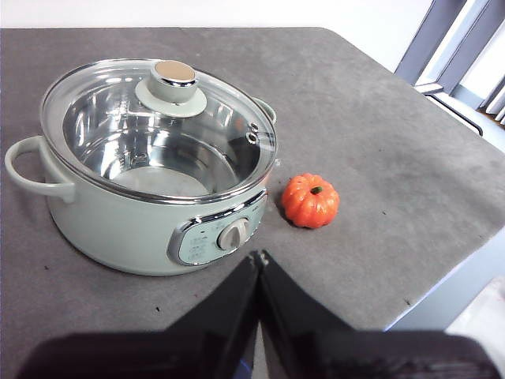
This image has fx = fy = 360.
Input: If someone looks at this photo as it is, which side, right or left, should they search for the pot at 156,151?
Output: left
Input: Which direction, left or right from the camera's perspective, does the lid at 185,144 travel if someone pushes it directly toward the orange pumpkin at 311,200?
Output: right
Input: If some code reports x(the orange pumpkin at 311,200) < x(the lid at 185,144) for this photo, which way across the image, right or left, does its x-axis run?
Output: left
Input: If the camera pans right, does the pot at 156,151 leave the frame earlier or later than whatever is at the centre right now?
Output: earlier
